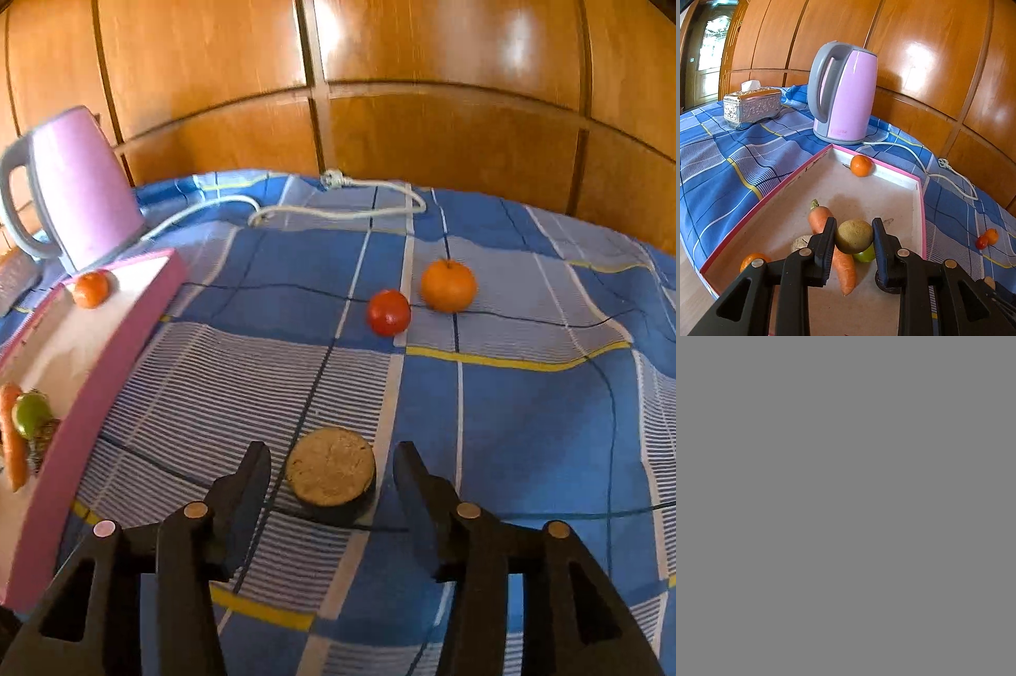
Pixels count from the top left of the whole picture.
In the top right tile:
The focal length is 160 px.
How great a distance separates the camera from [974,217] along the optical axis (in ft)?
0.927

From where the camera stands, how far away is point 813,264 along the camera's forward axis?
6.8 centimetres

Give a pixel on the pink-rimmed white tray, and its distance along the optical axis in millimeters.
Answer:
[919,204], 222 millimeters

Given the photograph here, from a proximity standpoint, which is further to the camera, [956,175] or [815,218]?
[956,175]

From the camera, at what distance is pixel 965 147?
42.5cm

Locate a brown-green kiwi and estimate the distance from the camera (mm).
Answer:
[854, 236], 95 mm

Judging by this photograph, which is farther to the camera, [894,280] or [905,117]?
[905,117]

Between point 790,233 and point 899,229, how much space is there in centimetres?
14.5

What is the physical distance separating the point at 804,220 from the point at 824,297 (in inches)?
3.80

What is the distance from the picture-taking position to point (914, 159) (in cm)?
44.4

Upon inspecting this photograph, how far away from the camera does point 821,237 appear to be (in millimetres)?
87

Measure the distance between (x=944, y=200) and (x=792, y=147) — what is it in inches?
13.70

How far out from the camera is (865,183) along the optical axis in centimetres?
27.8

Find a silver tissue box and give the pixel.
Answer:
(751, 107)

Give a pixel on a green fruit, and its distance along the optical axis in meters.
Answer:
[865,255], 0.138 meters

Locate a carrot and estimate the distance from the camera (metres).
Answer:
[843,266], 0.128 metres

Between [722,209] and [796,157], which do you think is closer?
[722,209]

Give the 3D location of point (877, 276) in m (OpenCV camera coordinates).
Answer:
(0.030, 0.110, 0.134)

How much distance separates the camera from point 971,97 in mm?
356

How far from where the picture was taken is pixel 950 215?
0.870 feet

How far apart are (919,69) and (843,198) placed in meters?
0.467

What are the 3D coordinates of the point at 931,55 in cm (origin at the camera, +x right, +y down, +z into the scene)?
(26.0, -37.0, 36.4)

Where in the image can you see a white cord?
(945, 176)
